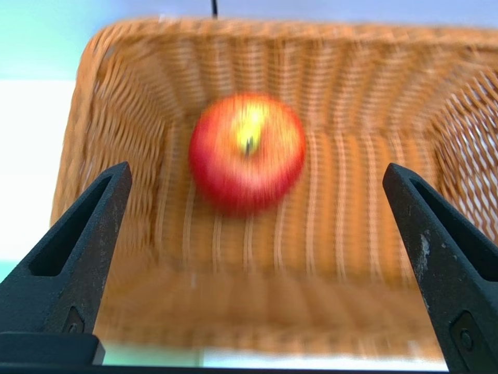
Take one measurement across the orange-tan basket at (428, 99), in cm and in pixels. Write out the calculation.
Physical size ≈ 19.7 cm
Edge pixels: (300, 351), (312, 23)
Size in pixels = √((312 - 300)² + (351 - 23)²) = 328 px
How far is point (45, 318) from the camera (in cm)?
6.3
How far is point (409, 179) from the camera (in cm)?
10.6
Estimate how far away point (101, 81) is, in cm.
21.7
